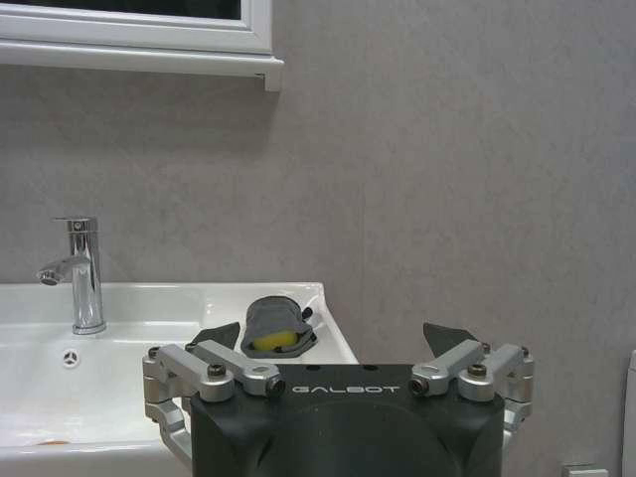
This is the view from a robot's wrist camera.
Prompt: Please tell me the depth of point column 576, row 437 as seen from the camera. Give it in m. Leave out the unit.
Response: 0.855

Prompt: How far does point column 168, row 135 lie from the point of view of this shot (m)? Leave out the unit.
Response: 0.709

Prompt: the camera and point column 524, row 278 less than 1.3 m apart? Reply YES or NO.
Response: YES.

